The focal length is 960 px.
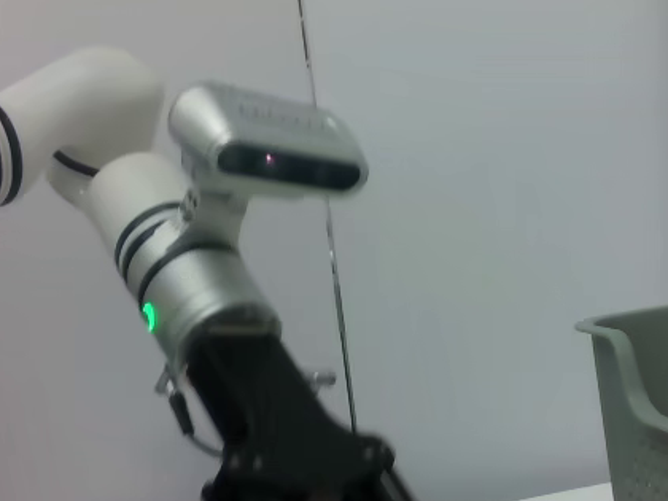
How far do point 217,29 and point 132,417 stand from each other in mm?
339

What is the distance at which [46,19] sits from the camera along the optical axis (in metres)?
0.819

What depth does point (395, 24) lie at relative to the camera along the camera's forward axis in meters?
0.862

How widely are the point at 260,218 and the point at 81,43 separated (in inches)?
7.99

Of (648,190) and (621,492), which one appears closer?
(621,492)

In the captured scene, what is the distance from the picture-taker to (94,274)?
0.826 metres

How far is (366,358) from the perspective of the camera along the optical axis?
87.2cm

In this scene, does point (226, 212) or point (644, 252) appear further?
point (644, 252)

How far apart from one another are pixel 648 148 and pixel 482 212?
170 mm

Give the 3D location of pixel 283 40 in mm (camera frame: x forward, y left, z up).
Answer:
(849, 43, 181)

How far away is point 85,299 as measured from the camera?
0.825 m

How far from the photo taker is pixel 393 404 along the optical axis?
87.7 cm

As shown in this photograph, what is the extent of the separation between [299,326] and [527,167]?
25.5 cm

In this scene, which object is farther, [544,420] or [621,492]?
[544,420]

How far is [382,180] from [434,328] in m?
0.144

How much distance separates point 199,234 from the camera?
1.728 feet

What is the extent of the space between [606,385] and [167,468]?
0.472m

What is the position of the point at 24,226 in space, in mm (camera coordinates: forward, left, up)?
(818, 254, 19)

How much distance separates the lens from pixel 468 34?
87.1 centimetres

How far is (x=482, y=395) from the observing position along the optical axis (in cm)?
88.9

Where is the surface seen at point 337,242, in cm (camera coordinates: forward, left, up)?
(86.4, -0.4, 0.7)
